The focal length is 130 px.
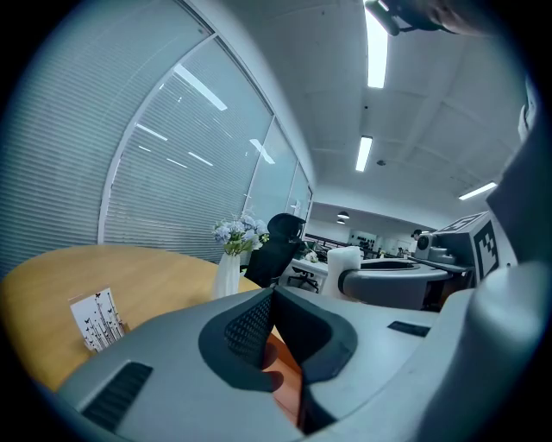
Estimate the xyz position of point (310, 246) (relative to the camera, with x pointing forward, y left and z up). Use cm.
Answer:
(184.0, -49.3, -36.6)

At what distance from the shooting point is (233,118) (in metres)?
0.936

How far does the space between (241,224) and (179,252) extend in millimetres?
818

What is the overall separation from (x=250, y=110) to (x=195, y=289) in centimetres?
154.5

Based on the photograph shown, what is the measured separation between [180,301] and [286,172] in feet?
7.116

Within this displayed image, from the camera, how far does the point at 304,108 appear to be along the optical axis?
2217mm

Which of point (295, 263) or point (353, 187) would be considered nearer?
point (295, 263)

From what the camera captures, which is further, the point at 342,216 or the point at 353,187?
the point at 342,216

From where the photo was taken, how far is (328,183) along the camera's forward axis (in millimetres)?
4270

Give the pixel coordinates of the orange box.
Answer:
(289, 399)

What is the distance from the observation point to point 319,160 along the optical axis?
3.746 meters

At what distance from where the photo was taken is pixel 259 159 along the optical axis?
4.614 ft

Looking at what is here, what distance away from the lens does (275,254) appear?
2.832ft

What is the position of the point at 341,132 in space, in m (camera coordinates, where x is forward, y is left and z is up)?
(2.560, -1.525, 2.119)

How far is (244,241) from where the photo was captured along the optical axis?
317 millimetres

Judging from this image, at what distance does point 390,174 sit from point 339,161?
1.730m

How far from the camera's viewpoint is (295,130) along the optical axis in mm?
2064

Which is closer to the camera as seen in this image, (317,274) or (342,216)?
(317,274)
